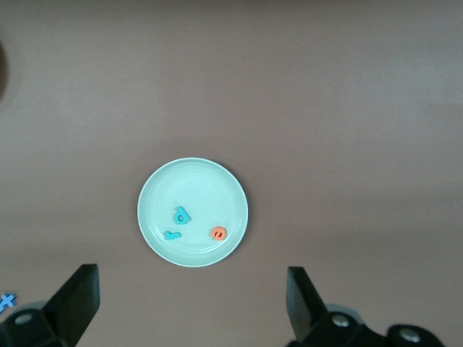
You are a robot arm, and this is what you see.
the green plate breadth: 200 mm
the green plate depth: 588 mm
